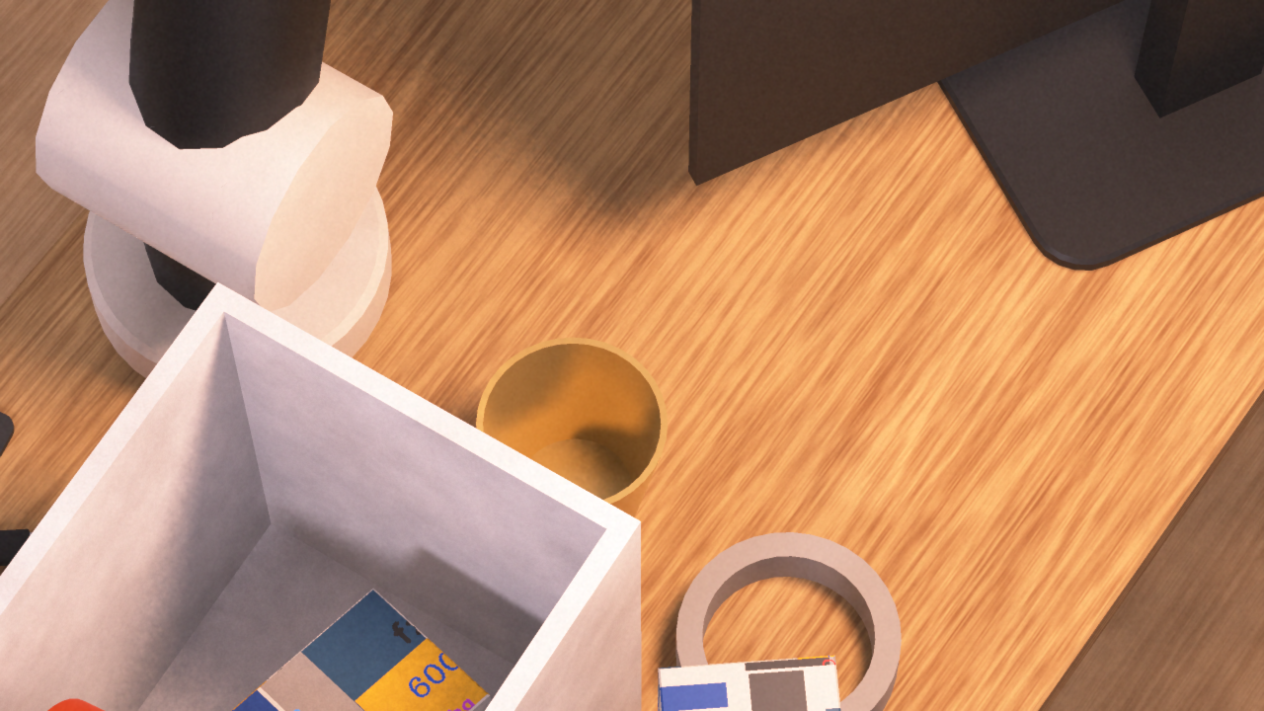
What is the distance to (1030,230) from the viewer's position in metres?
1.823

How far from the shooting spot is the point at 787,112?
1.720 metres

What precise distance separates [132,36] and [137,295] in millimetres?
172

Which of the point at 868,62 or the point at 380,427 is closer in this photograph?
the point at 380,427

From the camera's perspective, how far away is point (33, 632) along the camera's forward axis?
5.105ft

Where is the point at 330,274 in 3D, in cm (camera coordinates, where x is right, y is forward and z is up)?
(-13.8, 178.4, 3.7)

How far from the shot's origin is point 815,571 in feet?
5.723

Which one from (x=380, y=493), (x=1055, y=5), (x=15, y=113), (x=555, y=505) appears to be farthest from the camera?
(x=15, y=113)

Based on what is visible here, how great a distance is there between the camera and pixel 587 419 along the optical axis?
176.7 cm

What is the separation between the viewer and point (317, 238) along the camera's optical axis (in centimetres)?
171.0

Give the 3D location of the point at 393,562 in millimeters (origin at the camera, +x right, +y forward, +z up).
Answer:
(-104, 1712, -91)

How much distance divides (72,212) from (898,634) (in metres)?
1.298

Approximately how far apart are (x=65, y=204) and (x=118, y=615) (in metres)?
1.281

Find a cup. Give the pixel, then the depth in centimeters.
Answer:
(581,416), 176.6 centimeters

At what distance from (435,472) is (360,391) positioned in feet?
0.171

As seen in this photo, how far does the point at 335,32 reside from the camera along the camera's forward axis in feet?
6.165

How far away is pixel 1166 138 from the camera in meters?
1.841

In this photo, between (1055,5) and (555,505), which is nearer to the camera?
(555,505)
